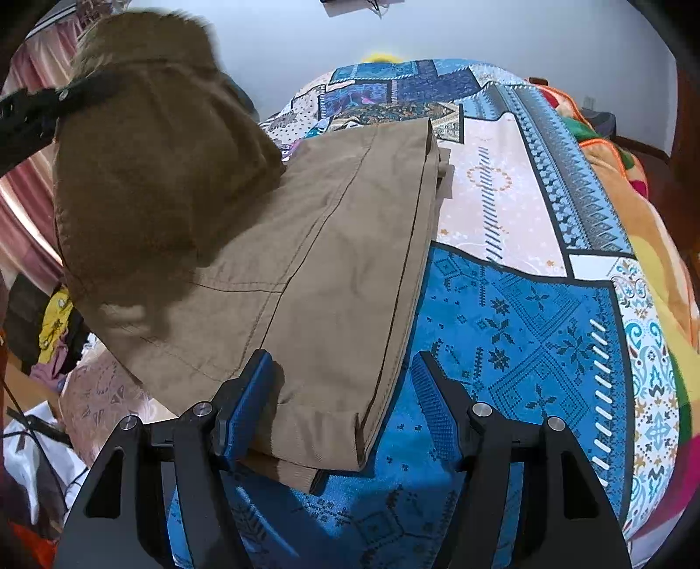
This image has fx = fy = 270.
Q: Could you tell me how far apart point (347, 251) and point (544, 412) really are (cm)? Tell me briefly.
A: Approximately 14.4 centimetres.
Q: what depth is point (498, 272) at
(in cm) Tell me briefly.
A: 16.8 centimetres or so.
Q: the depth at point (558, 380) (cm)? Tell me briefly.
A: 10.9 centimetres or so.
Q: What depth would a depth sensor at the camera report for point (326, 394) (cm)? Tell me briefly.
A: Depth: 11.3 centimetres.
